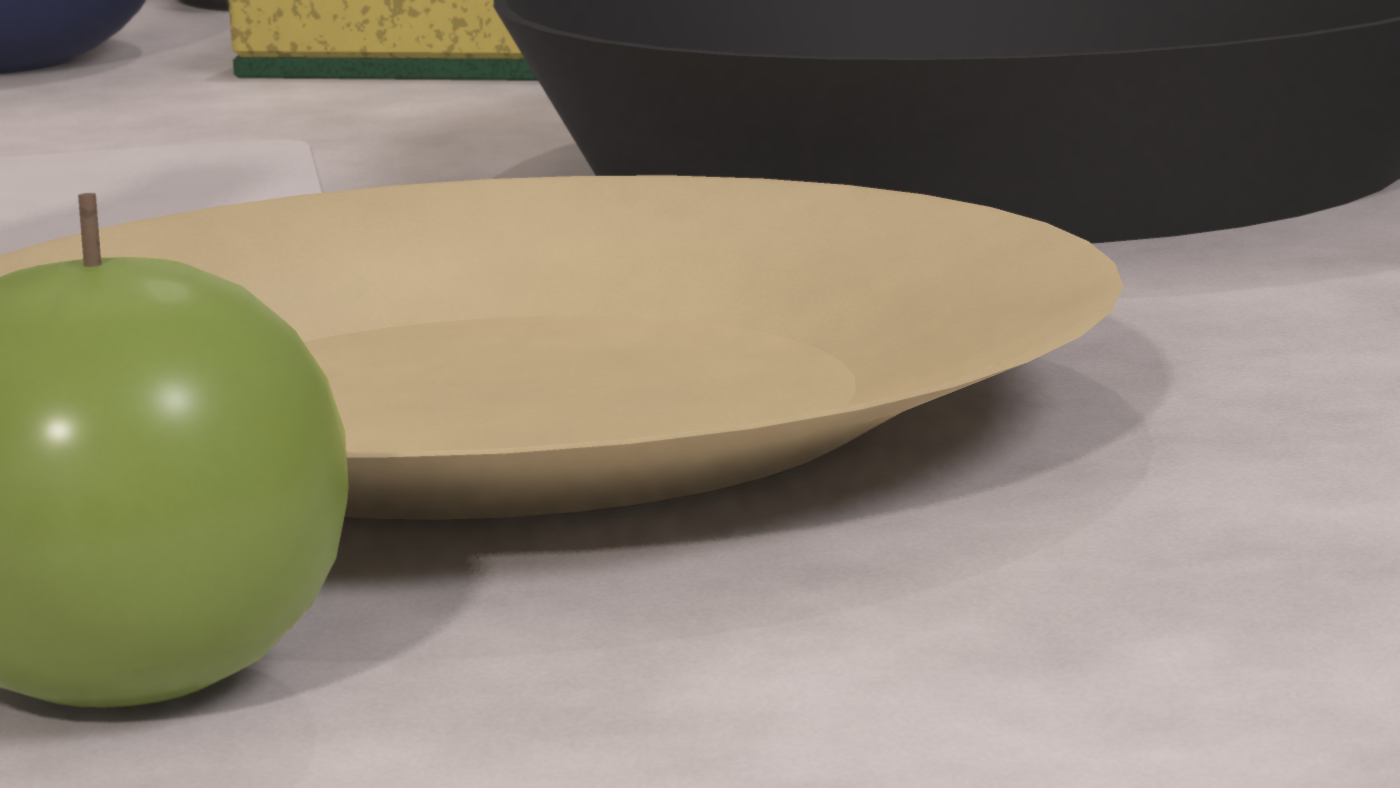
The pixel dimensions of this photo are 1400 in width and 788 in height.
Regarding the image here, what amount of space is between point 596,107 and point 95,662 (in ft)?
1.17

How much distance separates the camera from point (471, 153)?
97.9cm

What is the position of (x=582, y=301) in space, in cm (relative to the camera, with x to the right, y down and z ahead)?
(-2.3, -1.8, 77.6)

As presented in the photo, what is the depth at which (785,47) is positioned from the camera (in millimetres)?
1018

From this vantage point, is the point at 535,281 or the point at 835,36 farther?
the point at 835,36

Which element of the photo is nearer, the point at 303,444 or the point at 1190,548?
the point at 303,444

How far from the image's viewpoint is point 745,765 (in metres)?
0.53

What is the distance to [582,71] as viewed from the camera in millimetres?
869

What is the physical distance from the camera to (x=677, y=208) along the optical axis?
0.80m

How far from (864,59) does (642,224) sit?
0.201 feet

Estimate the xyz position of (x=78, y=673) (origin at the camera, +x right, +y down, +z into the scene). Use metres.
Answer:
(-0.086, 0.039, 0.541)

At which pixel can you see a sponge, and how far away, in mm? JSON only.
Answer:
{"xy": [373, 40], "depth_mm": 1093}

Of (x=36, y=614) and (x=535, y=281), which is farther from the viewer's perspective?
(x=535, y=281)

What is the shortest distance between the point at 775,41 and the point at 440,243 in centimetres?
24.1

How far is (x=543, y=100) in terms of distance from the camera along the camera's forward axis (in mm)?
1052

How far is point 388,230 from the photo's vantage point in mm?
797

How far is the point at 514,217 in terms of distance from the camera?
0.80 meters

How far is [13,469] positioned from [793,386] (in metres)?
0.21
